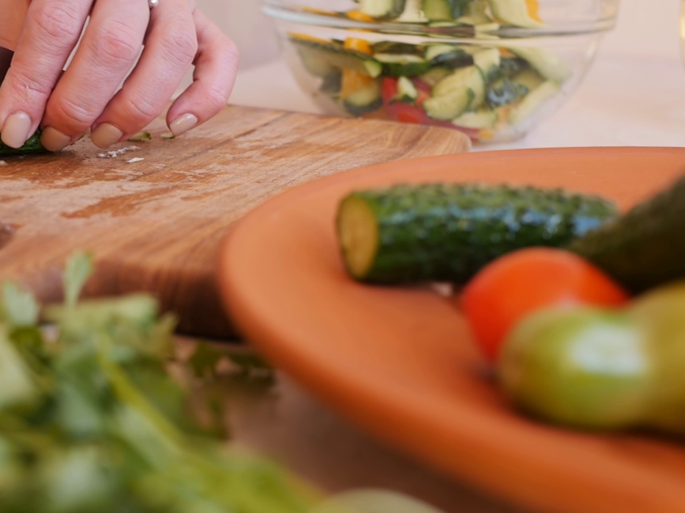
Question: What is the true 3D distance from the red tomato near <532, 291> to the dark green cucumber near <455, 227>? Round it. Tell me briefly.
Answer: Straight line: 3 in.

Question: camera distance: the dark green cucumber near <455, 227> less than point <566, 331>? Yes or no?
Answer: no

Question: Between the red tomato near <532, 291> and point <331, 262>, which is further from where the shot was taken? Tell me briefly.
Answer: Point <331, 262> sits farther back.

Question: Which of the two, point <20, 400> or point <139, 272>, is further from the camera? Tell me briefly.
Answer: point <139, 272>

